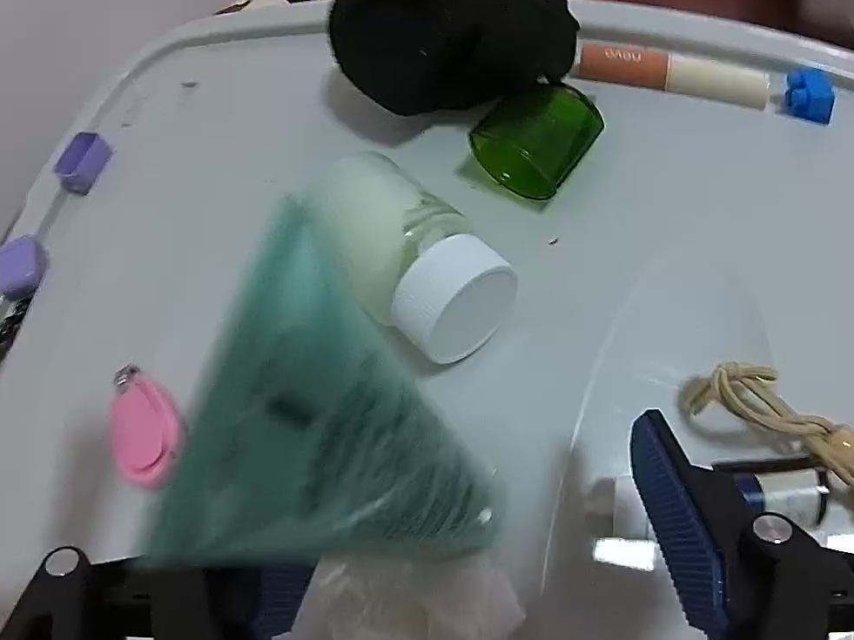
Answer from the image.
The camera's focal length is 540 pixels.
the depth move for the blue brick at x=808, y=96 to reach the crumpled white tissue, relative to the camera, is closer
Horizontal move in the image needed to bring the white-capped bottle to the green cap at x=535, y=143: right.
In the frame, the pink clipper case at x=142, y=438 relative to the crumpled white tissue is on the left.
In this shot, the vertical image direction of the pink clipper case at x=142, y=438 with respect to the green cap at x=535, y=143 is down.
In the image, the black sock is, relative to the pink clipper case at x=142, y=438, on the right.
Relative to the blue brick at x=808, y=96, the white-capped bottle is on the left in the image.
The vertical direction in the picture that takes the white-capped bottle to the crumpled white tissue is down.
